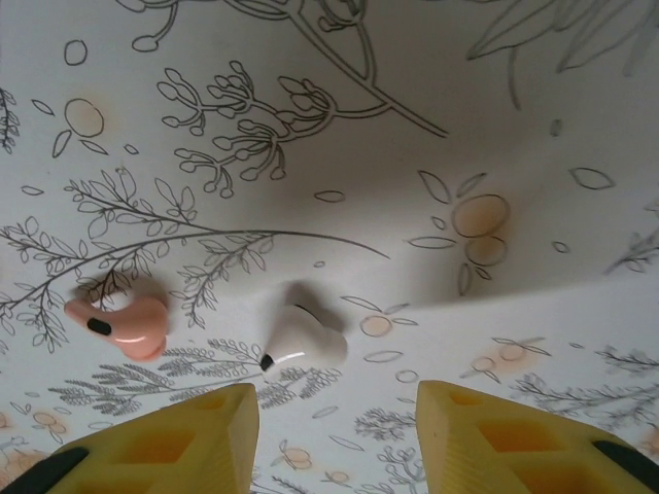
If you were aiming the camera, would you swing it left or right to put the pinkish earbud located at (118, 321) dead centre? left
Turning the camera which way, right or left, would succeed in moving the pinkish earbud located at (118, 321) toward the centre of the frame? left
